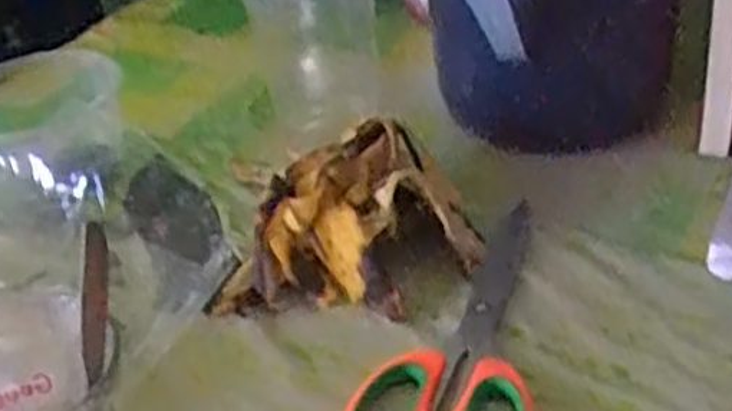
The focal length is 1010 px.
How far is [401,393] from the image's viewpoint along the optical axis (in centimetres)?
43.2

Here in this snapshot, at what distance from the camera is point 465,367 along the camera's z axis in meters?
0.445

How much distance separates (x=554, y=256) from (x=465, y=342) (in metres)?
0.091

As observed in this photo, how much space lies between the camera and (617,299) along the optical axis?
0.491m

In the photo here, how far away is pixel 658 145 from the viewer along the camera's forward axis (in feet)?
1.939

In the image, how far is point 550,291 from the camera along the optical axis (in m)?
0.498

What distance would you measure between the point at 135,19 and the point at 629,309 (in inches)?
19.53

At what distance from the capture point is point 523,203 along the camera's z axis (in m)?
0.568

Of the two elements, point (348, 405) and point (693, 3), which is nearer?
point (348, 405)

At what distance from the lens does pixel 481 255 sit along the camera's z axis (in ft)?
1.707

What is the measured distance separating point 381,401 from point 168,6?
521mm

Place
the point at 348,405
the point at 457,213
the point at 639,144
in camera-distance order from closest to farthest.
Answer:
1. the point at 348,405
2. the point at 457,213
3. the point at 639,144

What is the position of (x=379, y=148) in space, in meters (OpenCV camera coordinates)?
(0.007, -0.030, 0.547)

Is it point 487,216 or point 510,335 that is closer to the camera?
point 510,335

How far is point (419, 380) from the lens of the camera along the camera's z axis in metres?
0.436

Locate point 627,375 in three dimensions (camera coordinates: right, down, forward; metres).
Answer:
(0.115, 0.074, 0.443)

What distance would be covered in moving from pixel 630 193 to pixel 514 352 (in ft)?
0.529

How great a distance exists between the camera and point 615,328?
47.2 cm

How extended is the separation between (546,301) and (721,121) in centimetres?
16.1

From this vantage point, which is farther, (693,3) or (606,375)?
(693,3)

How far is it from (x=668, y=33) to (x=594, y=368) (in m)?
0.230

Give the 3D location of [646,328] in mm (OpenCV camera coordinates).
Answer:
(130, 57, 471)

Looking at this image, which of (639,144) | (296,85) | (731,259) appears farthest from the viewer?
(296,85)
